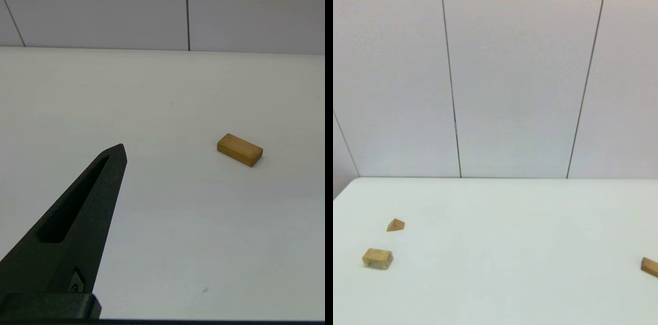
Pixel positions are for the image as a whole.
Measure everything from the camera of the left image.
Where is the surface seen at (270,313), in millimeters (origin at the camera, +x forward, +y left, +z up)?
(248, -97, -136)

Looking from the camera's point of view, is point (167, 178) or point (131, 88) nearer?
point (167, 178)

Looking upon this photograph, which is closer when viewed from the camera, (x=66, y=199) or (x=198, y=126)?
(x=66, y=199)

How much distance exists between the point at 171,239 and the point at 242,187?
11.3 centimetres

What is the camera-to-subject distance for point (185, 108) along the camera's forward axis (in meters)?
0.505

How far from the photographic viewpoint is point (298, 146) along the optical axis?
0.404 metres

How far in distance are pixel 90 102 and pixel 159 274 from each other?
35.4cm

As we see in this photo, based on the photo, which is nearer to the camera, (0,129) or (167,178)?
(167,178)

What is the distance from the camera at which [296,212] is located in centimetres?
32.2

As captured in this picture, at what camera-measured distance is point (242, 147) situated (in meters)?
0.389

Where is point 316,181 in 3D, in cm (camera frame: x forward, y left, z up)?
(35.2, -20.0, -2.4)

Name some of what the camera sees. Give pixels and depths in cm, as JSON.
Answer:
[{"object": "rectangular bar", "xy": [239, 149], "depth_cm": 38.8}]

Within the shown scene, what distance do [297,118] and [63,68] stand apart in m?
0.485

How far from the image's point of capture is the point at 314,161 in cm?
37.9

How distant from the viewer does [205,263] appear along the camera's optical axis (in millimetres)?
293

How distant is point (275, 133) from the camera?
430 mm

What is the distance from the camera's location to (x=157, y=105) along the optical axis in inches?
20.35

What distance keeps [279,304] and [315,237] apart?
0.087 m
